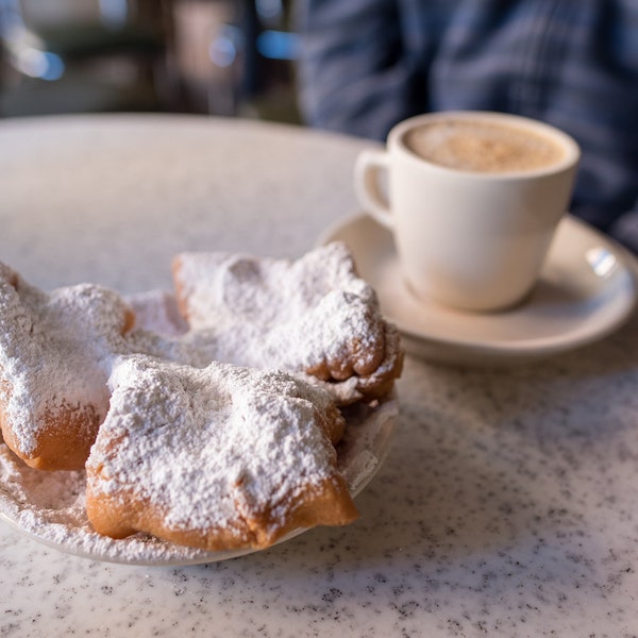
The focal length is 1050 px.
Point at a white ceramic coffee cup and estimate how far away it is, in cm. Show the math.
Pixel: (467, 214)
Edge pixels: (356, 192), (554, 231)
Apparent span = sqrt((554 - 356)**2 + (231 - 192)**2) = 202 px
Physical span ~ 9.2 cm
Depth = focal length * physical span / apparent span = 1050 * 9.2 / 202 = 47.8 cm
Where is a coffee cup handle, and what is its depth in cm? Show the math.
Pixel: (372, 185)
Edge pixels: (366, 149), (382, 224)
Apparent span = sqrt((382 - 366)**2 + (224 - 149)**2) = 77 px
Physical span ~ 3.9 cm
Depth = focal length * physical span / apparent span = 1050 * 3.9 / 77 = 53.2 cm
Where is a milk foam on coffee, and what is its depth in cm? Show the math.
Pixel: (483, 146)
Edge pixels: (404, 139), (561, 154)
Apparent span = sqrt((561 - 404)**2 + (154 - 139)**2) = 158 px
Physical span ~ 7.4 cm
Depth = focal length * physical span / apparent span = 1050 * 7.4 / 158 = 49.2 cm
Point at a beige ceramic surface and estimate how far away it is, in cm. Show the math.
Pixel: (520, 330)
Edge pixels: (320, 240), (635, 302)
Apparent span = sqrt((635 - 320)**2 + (302 - 240)**2) = 321 px
Physical span ~ 15.1 cm
Depth = focal length * physical span / apparent span = 1050 * 15.1 / 321 = 49.4 cm
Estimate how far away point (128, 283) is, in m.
0.522
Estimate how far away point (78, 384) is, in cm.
36.4
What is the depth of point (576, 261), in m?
0.527
